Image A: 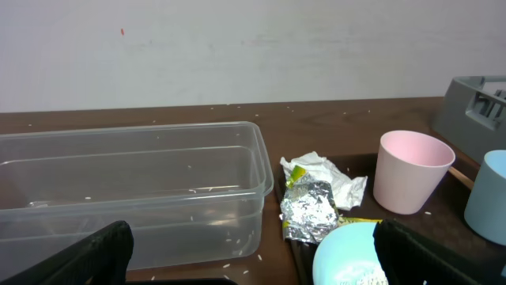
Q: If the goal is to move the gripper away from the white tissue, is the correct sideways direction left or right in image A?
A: left
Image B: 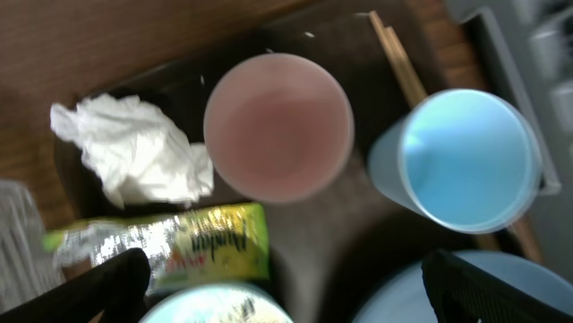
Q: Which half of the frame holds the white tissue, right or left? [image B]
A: left
